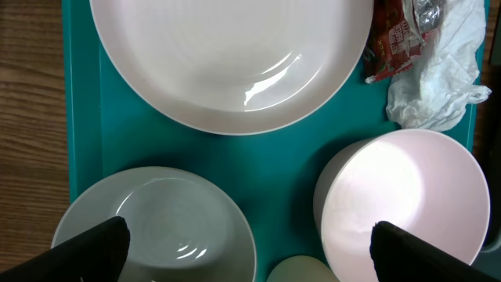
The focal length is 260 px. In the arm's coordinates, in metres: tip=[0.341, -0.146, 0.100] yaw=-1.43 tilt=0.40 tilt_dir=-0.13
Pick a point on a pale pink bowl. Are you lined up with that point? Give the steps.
Pale pink bowl: pixel (402, 178)
Spot straight below the gripper: (234, 176)
Offset right in the image ~ 0.139 m
Offset up in the image ~ -0.004 m
Image right, in the arm's axes = (cos(yaw), sin(yaw)) = (cos(-1.43), sin(-1.43)) = (0.140, -0.990)
Image up, in the arm's axes = (-sin(yaw), cos(yaw)) = (0.990, 0.140)
Move = offset right * image right + offset up * image up = 0.139 * (0.140, -0.990) + (-0.004) * (0.990, 0.140) = (0.016, -0.138) m
Target = tip + move = (0.341, -0.146) + (0.016, -0.138) = (0.357, -0.284) m
Distance to move = sqrt(0.016**2 + (-0.138)**2) = 0.139 m
Lined up (within 0.02 m)? 0.139 >= 0.02, so no
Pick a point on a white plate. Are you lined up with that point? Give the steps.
White plate: pixel (236, 63)
Spot straight below the gripper: (234, 176)
Offset right in the image ~ 0.000 m
Offset up in the image ~ 0.084 m
Image right, in the arm's axes = (cos(yaw), sin(yaw)) = (cos(-1.43), sin(-1.43)) = (0.140, -0.990)
Image up, in the arm's axes = (-sin(yaw), cos(yaw)) = (0.990, 0.140)
Move = offset right * image right + offset up * image up = 0.000 * (0.140, -0.990) + 0.084 * (0.990, 0.140) = (0.083, 0.012) m
Target = tip + move = (0.341, -0.146) + (0.083, 0.012) = (0.424, -0.134) m
Distance to move = sqrt(0.083**2 + 0.012**2) = 0.084 m
Lined up (within 0.02 m)? 0.084 >= 0.02, so no
